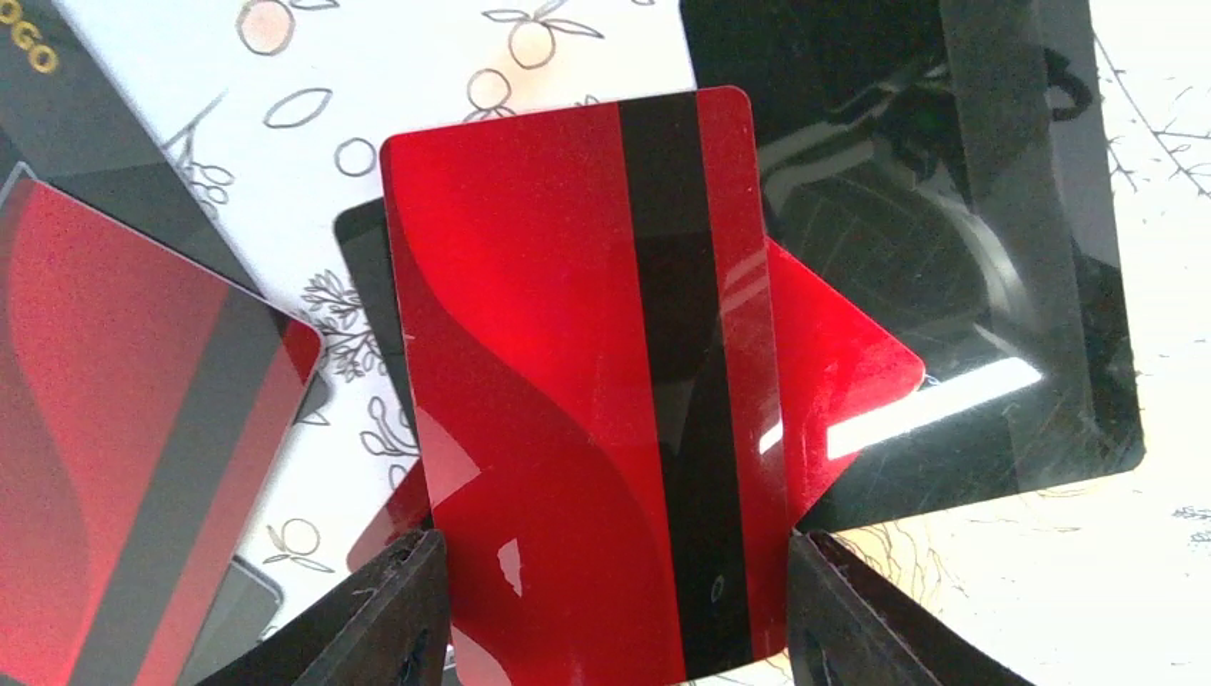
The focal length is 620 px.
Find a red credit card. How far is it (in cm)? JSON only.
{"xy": [577, 232], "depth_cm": 8.8}
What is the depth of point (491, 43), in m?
0.090
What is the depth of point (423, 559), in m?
0.083
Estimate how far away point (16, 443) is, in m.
0.104
